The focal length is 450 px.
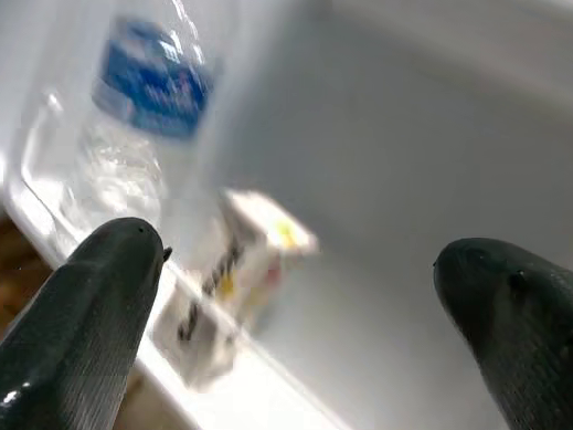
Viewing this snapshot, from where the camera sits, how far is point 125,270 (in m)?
0.079

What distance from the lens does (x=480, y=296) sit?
0.285 feet

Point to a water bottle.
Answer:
(141, 95)

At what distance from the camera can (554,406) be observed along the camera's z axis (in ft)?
0.230

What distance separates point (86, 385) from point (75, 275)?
1.7 centimetres

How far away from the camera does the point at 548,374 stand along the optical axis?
0.071 m

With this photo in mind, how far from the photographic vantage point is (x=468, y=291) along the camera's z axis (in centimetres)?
9.1

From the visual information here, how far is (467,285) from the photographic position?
0.091 m

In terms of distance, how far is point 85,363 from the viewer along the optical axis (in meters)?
0.062

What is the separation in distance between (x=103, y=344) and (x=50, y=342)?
0.010m

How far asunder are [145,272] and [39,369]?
0.115 ft

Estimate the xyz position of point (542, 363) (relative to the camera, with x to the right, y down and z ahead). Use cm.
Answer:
(4.1, 2.3, 7.2)

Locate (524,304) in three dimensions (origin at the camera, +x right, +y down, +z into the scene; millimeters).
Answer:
(39, 15, 74)

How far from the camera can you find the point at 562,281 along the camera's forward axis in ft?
0.239

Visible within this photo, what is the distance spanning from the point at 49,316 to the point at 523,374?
0.076m
